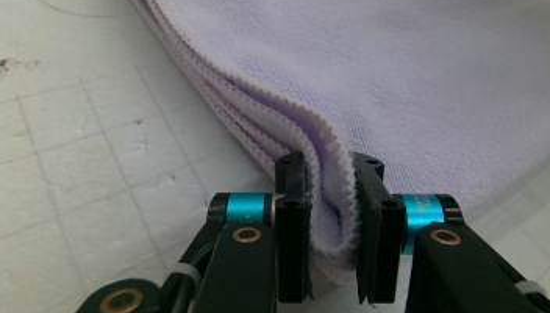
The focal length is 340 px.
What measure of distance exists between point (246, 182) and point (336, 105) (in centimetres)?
4.4

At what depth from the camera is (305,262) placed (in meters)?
0.075

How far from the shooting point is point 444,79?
16.2 cm

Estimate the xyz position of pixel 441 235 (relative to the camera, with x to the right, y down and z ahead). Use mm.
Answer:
(35, 16, 68)

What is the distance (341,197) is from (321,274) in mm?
22

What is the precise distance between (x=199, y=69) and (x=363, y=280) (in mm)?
78

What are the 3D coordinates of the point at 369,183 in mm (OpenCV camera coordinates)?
(23, 7, 80)

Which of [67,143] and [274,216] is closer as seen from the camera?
[274,216]

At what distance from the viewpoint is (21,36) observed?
0.135 m

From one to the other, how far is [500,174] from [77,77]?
167mm

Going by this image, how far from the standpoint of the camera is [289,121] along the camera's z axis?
0.097 metres

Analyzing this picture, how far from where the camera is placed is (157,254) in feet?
0.322

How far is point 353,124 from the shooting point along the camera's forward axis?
0.122 metres

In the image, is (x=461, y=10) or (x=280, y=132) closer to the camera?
(x=280, y=132)

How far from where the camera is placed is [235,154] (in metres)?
0.115

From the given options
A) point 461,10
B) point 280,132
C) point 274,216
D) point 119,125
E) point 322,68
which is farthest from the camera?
point 461,10

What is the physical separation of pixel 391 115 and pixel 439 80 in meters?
0.047

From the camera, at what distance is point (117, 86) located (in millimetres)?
129

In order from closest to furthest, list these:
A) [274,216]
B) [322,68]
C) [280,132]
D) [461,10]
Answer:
[274,216] < [280,132] < [322,68] < [461,10]

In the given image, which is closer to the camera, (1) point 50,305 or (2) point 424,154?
(1) point 50,305

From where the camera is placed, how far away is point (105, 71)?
133 mm

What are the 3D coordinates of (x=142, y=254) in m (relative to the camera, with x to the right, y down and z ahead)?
(-0.037, 0.028, 0.098)

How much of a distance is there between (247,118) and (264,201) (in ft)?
0.114
